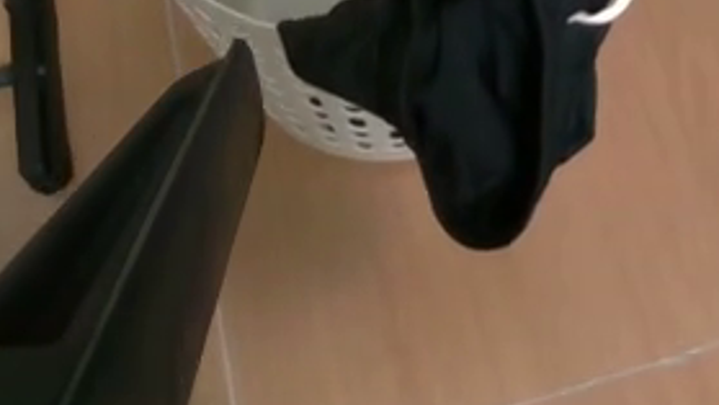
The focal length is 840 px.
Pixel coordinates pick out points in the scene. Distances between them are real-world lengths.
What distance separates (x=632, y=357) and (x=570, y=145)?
0.344m

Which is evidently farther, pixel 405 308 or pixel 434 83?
pixel 405 308

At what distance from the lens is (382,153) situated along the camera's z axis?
794 mm

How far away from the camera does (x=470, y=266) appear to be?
2.668 ft

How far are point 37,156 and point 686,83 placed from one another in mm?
658

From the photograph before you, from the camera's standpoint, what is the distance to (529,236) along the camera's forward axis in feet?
2.683

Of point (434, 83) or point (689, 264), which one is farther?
point (689, 264)

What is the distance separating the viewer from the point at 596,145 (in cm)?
84.1

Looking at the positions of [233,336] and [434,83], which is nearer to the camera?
[434,83]

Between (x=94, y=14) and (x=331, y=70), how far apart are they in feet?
1.681

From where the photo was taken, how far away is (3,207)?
882mm

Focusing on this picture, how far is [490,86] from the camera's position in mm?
500

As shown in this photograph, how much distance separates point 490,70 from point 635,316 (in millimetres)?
388

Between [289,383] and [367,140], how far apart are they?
229mm

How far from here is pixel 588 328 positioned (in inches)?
30.80

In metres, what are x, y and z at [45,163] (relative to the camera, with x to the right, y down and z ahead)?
(-0.291, -0.039, 0.860)

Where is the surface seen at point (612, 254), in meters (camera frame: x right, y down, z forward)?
(0.250, 0.052, 0.804)

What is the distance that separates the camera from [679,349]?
76.7 cm

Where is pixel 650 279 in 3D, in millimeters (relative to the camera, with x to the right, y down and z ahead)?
(285, 77, 791)

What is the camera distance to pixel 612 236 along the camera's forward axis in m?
0.810

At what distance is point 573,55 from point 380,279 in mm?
394
